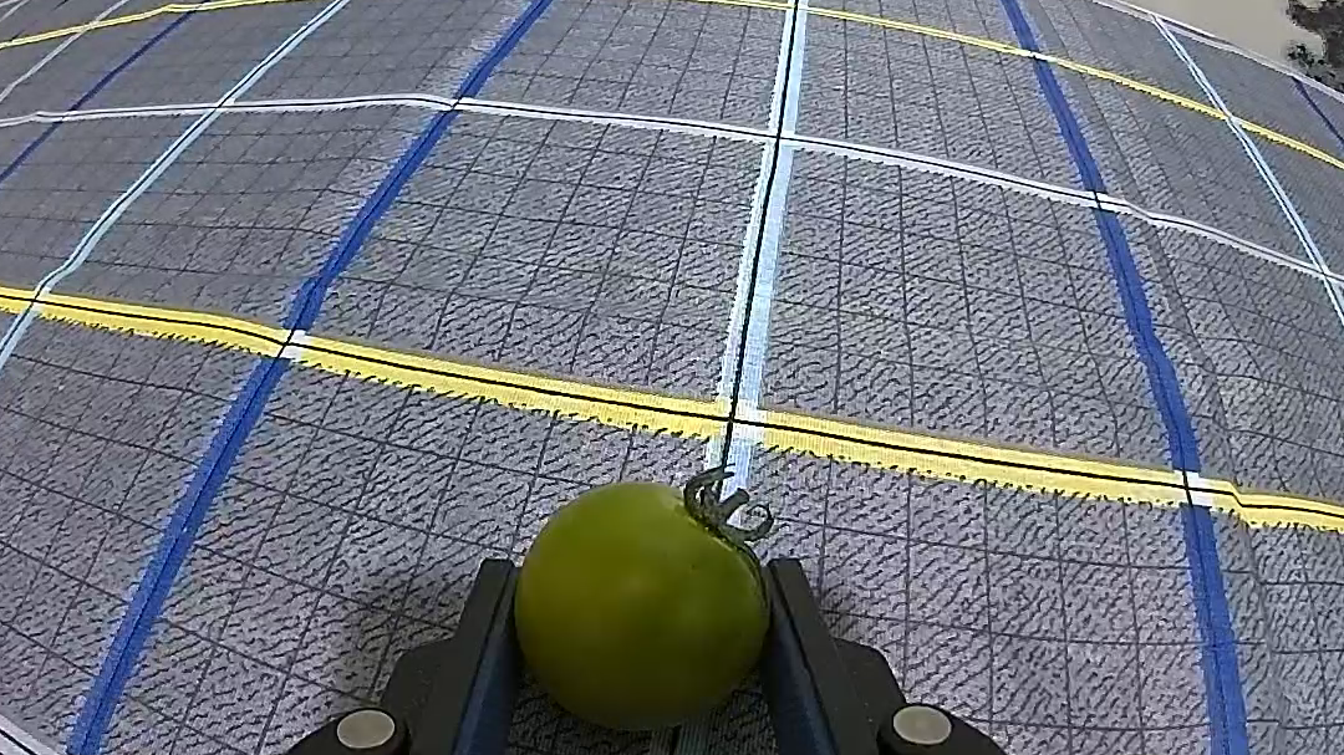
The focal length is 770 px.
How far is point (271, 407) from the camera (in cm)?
15.5
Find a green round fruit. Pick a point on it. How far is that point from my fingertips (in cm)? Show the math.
Where the fingertips would meet: pixel (638, 597), depth ≈ 12.9 cm
Green round fruit: pixel (642, 617), depth ≈ 9.5 cm
Forward = object depth − fingertip depth = 9.5 − 12.9 = -3.4 cm
Right of the fingertips ≈ 0.0 cm
Down from the fingertips ≈ -0.7 cm
Distance = √(forward² + right² + down²) = √((-3.4)² + 0.0² + (-0.7)²) = 3.5 cm
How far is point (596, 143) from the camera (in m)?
0.216
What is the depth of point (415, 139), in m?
0.220
